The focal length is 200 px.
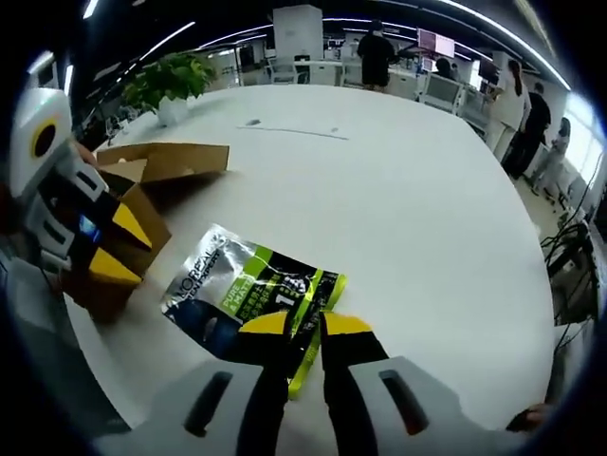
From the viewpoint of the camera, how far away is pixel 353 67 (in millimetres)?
2215

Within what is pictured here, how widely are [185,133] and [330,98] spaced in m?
0.502

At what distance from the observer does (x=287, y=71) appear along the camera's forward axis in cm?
254.5

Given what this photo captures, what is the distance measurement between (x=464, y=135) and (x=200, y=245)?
76.0 centimetres

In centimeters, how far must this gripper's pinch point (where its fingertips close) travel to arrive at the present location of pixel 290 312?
4.4

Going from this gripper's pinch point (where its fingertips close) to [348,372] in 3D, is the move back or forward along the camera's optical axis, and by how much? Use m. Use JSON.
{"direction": "back", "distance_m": 0.076}

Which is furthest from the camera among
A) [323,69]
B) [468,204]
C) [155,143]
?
[323,69]

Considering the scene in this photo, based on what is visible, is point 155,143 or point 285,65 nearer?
point 155,143

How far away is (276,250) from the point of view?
205 mm

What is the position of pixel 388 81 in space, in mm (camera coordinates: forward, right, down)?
(2031, 1145, -1956)

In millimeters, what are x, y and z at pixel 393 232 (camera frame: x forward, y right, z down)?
(214, 102, 9)

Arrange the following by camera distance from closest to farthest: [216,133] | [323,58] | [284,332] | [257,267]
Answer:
[284,332]
[257,267]
[216,133]
[323,58]

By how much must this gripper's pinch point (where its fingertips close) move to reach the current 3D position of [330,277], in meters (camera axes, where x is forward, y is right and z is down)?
(0.050, 0.013, -0.007)

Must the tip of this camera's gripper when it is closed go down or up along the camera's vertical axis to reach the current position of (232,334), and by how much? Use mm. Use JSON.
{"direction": "down", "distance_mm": 39}

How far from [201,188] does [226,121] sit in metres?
0.337

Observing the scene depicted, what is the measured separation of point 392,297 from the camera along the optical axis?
0.165 m

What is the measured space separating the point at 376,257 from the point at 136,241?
0.228 m

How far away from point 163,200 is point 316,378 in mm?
331

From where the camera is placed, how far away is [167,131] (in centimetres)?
54.4

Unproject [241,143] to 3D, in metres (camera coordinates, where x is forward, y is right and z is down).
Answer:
(0.379, -0.131, -0.168)

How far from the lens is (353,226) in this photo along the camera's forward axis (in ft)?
0.727

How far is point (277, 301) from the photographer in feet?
0.546

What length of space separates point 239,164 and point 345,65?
9.979 ft

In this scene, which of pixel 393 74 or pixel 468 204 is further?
pixel 393 74

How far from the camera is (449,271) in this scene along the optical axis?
174 mm

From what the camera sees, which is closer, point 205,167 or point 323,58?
point 205,167

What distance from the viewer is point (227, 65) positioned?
4129 millimetres
